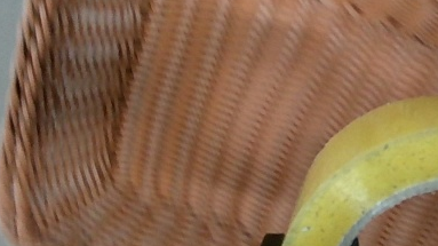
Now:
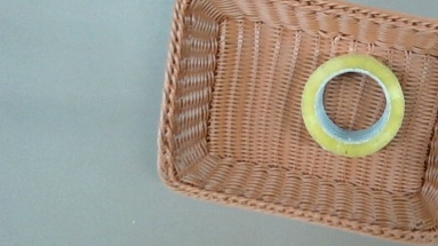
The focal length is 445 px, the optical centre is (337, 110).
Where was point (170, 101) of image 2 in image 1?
[24, 93]
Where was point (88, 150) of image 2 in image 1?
out of view
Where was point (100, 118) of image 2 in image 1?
out of view
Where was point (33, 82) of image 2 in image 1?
out of view
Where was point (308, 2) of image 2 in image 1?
out of view
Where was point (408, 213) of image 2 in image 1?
out of view
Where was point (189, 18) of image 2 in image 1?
out of view
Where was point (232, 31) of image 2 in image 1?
out of view
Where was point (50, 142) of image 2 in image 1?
out of view
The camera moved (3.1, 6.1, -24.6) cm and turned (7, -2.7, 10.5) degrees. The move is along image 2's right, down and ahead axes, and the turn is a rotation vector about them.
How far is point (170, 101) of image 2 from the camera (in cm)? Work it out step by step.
In image 1: (24, 93)
Lens distortion: small
With the camera's turn undone = (24, 93) rotated by (-7, 2.7, -10.5) degrees = (58, 201)
Shift in x = 58 - 170 = -112 px
Pixels from centre = 58 - 337 = -279 px
Depth = (focal length * move right - pixels from centre * move ahead) / shift = (445 * 3.1 - (-279) * (-24.6)) / (-112) = (1379.5 - 6863.4) / (-112) = -5483.9 / (-112) = 49.0 cm
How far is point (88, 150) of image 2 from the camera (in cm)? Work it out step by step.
In image 1: out of view, so can't triangulate
Estimated depth: about 56.9 cm
